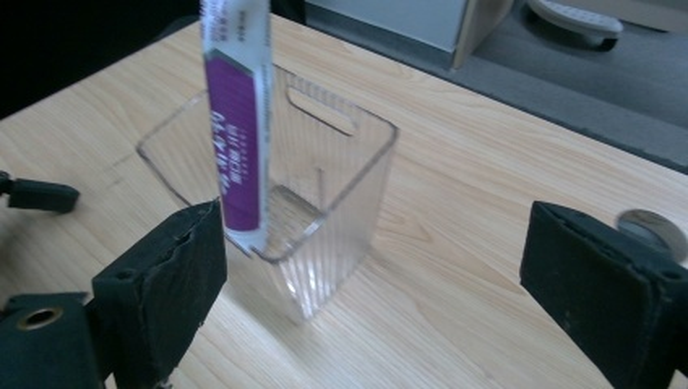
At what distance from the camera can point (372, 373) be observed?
0.212 meters

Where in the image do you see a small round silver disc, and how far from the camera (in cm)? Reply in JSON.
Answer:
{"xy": [649, 232], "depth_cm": 27.7}

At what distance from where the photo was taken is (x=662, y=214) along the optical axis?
280 mm

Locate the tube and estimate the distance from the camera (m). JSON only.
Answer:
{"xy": [234, 138], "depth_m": 0.205}

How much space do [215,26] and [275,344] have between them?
0.616ft

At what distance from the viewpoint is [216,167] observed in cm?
22.0

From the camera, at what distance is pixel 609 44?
1.471m

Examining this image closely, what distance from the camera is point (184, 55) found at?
0.423 meters

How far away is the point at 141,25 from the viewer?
4.450 ft

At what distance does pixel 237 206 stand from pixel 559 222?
0.612ft

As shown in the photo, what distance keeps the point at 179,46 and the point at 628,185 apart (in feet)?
1.644

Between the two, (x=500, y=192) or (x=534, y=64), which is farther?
(x=534, y=64)

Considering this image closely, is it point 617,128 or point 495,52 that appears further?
point 495,52

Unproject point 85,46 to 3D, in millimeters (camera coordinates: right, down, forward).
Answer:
(-921, -529, 1248)

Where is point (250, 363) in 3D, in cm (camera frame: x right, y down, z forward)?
(-5.7, 10.5, 21.7)

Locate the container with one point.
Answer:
(341, 187)

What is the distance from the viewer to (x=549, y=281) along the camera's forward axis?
0.085 m

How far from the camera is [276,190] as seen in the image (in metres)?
0.295

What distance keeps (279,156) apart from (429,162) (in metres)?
0.133

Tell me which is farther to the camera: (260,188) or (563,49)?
(563,49)
